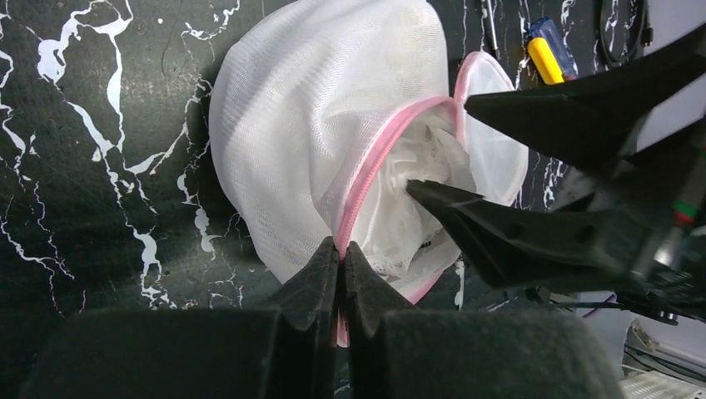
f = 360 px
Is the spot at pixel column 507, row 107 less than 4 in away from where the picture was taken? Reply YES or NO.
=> NO.
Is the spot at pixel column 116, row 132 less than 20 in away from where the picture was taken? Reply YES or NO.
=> YES.
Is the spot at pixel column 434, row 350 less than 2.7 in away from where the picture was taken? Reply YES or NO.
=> YES.
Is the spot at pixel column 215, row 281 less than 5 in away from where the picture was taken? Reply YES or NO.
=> NO.
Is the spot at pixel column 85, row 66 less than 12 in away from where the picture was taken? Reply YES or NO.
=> YES.
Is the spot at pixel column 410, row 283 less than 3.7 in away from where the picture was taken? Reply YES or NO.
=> NO.
